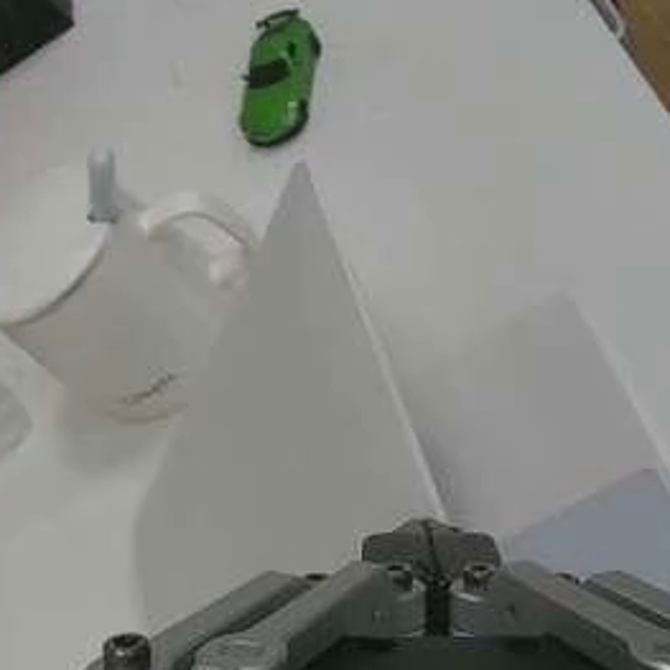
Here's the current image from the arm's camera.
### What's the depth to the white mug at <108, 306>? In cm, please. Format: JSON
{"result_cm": 42.4}

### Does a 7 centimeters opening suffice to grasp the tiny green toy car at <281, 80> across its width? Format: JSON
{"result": true}

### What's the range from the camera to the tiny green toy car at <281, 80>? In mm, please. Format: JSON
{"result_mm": 532}

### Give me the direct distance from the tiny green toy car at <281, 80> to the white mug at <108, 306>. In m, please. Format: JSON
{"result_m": 0.174}

